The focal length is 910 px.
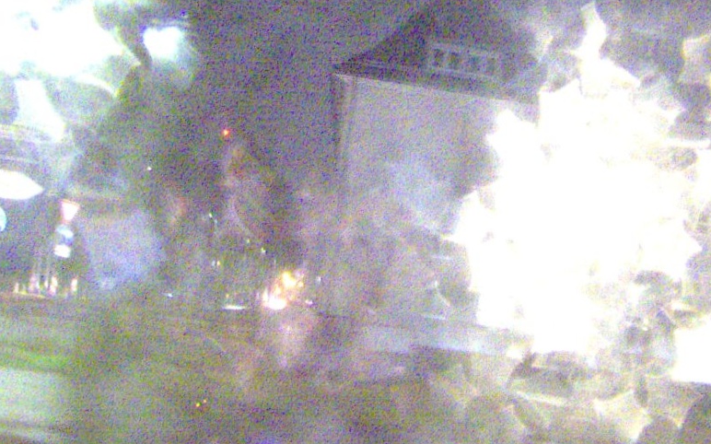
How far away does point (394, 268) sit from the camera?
4243 centimetres

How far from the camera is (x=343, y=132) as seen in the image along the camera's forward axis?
4292 cm

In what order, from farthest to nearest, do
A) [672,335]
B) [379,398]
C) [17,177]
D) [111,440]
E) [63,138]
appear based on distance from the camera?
[672,335] > [17,177] > [63,138] > [379,398] > [111,440]

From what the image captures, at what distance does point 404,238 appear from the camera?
42469 millimetres

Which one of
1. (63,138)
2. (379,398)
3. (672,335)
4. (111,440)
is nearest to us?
(111,440)

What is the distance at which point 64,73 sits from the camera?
18.5 m

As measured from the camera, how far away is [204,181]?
19.7 meters

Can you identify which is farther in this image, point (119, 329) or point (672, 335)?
point (672, 335)

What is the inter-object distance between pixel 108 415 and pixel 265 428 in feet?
14.4

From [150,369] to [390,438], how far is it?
5898mm

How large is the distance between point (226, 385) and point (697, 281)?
3428 centimetres

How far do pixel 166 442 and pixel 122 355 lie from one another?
9.80 feet

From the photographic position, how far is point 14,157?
1853cm

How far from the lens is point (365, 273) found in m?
39.4

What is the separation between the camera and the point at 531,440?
11248 millimetres

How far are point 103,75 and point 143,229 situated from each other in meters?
10.7

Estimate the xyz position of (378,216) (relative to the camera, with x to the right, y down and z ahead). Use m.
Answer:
(1.13, -0.20, 42.62)

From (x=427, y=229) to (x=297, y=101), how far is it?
1319 inches

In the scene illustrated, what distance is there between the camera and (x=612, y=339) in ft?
138

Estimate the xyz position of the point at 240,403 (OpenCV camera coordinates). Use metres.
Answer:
(-1.55, 2.40, 12.43)

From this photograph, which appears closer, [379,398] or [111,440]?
[111,440]

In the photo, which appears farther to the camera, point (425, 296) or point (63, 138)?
point (425, 296)

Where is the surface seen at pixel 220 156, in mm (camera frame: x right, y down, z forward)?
(-2458, -1135, 17420)
